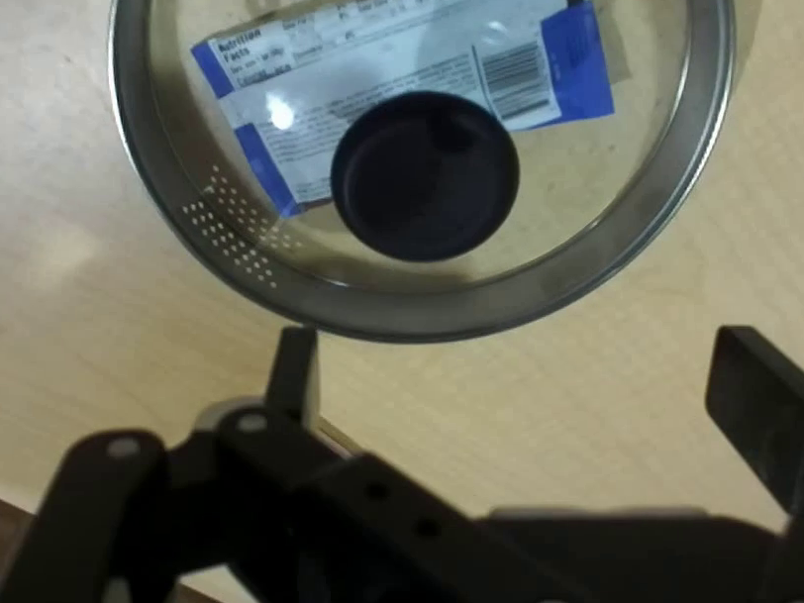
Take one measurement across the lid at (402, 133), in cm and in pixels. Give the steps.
Real size ≈ 21.8 cm
Opposite edges: (124, 133), (715, 133)
Apparent size = 715 - 124 = 591 px
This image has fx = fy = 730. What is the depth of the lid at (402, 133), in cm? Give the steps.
Distance = focal length × real size / apparent size = 730 × 21.8 / 591 = 26.9 cm
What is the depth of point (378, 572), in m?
0.083
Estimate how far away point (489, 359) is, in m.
0.359
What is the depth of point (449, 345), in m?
0.353
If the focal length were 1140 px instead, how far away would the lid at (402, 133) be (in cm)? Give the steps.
Distance = focal length × real size / apparent size = 1140 × 21.8 / 591 = 42.1 cm
